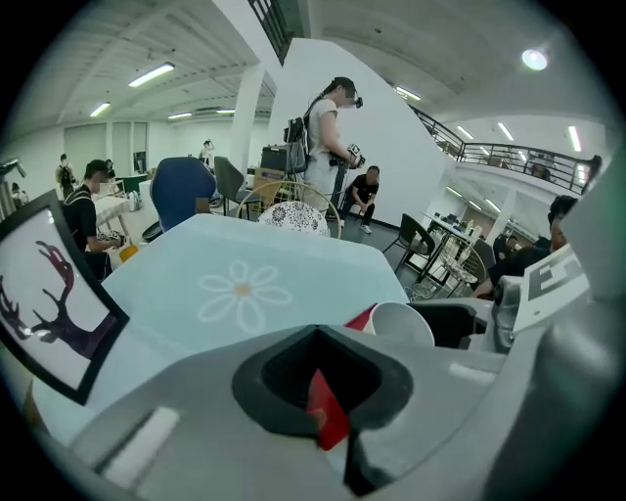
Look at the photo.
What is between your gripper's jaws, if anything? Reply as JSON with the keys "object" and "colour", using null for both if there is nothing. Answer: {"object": "thin pointed piece", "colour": "red"}
How far is the cup @ 403,326 from me, looking through this camera? Reply in plain English. Answer: 14.8 cm, roughly.
Nearer to camera: point 421,316, or point 247,267? Reply in plain English. Answer: Point 421,316 is closest.
Distance of point 247,267 relative to the cup @ 403,326? Reply in plain English. Answer: Around 26.9 cm.
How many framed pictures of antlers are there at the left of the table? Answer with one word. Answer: One
What's the distance between point 400,190 and point 421,316? Reply in plain English. Answer: 338.3 cm or so.
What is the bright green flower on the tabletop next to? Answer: The flower on the tabletop isn't bright green; it has white petal outlines and an orange centre, and the framed antler picture is to its left.
